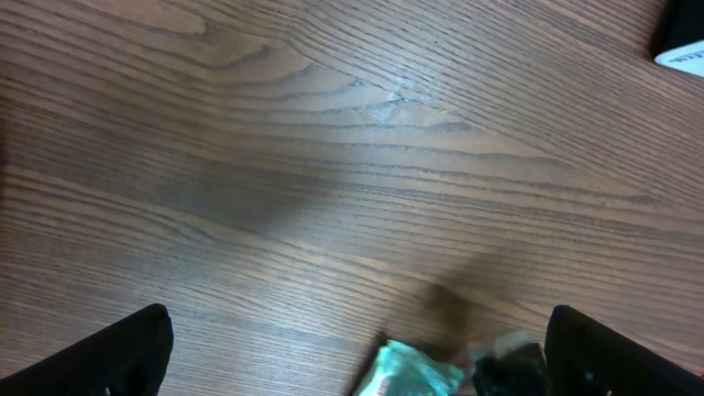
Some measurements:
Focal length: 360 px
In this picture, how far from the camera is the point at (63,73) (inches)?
8.3 in or so.

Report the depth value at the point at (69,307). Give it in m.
0.249 m, roughly.

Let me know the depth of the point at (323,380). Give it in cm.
The depth is 29.9 cm.

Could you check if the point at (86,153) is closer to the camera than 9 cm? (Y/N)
N

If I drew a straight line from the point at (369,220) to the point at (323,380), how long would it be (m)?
Roughly 0.145 m in a straight line.

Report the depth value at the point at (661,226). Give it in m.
I'd estimate 0.310 m.

